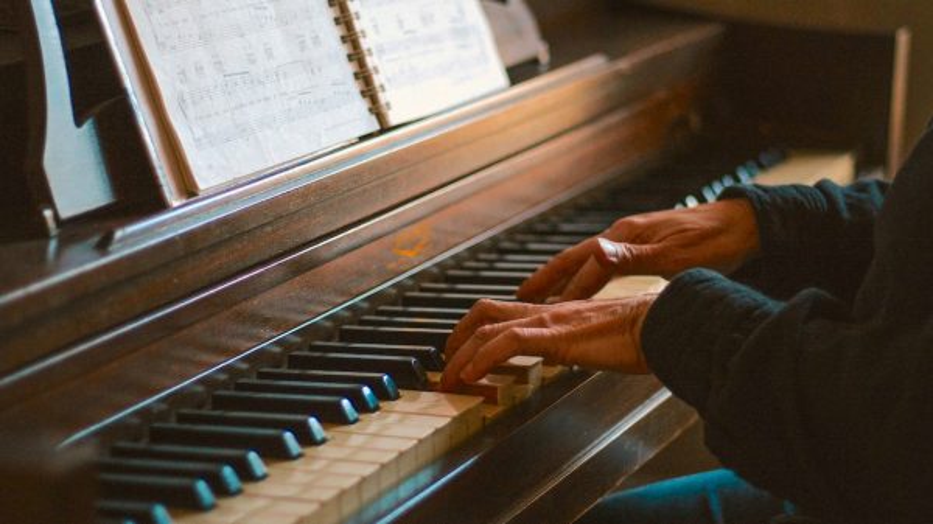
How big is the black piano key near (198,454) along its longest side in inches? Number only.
3.3

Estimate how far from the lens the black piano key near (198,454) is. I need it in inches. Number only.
41.3

